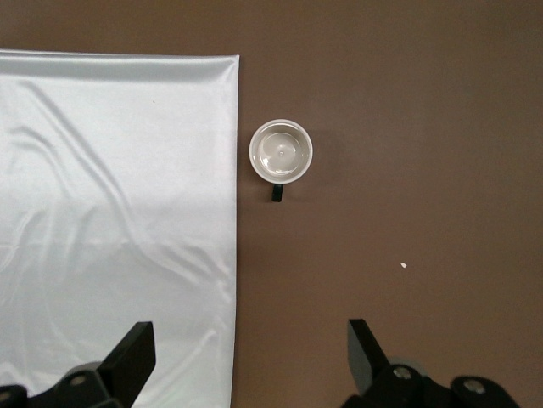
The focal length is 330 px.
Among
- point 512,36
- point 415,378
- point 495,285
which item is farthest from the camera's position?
point 495,285

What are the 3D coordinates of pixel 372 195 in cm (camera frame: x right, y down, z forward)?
(17.4, -1.7, 57.5)

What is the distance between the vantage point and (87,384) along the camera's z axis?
0.330ft

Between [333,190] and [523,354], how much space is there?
0.47 metres

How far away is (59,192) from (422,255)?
0.66 m

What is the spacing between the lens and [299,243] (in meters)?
0.59

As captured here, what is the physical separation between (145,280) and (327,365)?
14.79 inches

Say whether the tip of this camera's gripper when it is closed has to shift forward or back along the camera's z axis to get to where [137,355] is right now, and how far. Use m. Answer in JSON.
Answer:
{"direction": "back", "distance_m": 0.033}

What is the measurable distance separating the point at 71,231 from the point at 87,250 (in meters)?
0.04

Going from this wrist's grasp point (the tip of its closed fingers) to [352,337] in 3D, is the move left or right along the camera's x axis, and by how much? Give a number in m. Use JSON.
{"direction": "right", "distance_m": 0.044}

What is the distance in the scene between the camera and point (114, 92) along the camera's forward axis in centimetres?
56.6

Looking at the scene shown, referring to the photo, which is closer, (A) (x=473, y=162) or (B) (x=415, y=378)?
(B) (x=415, y=378)

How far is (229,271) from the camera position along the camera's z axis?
59.7 centimetres

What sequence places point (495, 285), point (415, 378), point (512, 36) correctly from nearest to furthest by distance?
1. point (415, 378)
2. point (512, 36)
3. point (495, 285)

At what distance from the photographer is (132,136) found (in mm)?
574

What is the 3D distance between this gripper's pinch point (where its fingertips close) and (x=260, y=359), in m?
0.51

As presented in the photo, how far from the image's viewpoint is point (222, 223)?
0.59 meters

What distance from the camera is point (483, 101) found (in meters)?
0.55

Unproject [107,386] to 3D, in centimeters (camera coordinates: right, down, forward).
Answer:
(-5.6, 6.1, 11.0)

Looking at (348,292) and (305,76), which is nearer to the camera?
(305,76)

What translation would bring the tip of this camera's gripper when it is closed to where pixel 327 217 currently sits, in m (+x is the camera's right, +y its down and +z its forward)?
(0.107, -0.039, 0.418)

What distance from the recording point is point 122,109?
0.57 m

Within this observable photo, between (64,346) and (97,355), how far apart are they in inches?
2.62

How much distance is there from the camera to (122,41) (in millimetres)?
557

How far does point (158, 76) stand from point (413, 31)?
436 mm

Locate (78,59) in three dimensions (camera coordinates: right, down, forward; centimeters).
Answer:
(-33.5, -25.1, 55.9)
